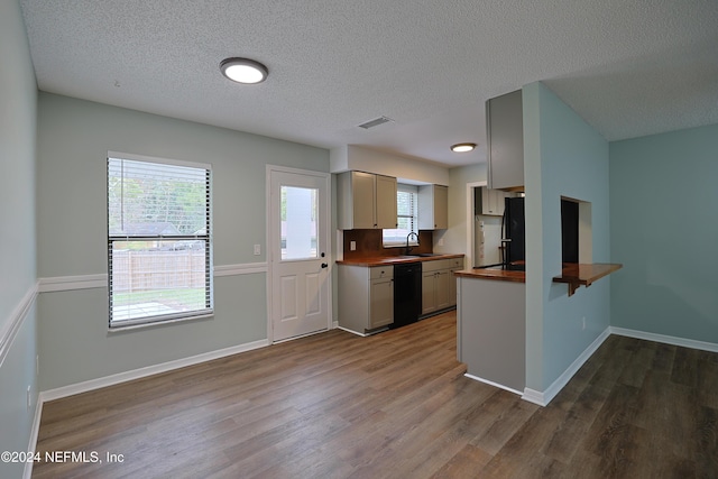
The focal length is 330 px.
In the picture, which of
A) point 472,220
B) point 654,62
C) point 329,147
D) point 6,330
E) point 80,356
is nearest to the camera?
point 6,330

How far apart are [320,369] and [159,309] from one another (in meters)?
1.66

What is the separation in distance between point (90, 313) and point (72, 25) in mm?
2194

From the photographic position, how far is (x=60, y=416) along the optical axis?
2410 millimetres

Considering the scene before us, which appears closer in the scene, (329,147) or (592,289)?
(592,289)

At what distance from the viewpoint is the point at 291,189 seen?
4172mm

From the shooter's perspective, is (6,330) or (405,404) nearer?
(6,330)

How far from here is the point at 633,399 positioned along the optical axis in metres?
2.58

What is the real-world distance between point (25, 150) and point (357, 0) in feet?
6.94

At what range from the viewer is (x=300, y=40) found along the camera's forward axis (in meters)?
2.01

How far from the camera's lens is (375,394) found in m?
2.70

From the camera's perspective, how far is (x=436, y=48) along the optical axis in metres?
2.09

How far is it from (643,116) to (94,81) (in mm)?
4870

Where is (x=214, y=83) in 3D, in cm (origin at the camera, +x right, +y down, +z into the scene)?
(-111, -120, 256)

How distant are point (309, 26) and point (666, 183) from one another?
14.3 feet

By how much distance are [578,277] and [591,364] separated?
1296 mm

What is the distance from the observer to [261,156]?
3889mm

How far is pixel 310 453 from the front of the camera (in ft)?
6.50

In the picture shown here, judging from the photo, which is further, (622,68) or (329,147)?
(329,147)

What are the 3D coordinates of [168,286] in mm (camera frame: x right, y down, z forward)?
(-1876, 465, 3285)

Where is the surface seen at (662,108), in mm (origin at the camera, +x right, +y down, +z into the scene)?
(2819, -1220, 3094)

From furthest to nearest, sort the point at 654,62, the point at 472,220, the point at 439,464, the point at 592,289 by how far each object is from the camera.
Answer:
the point at 472,220 > the point at 592,289 > the point at 654,62 > the point at 439,464

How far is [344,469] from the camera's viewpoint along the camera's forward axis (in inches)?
72.4
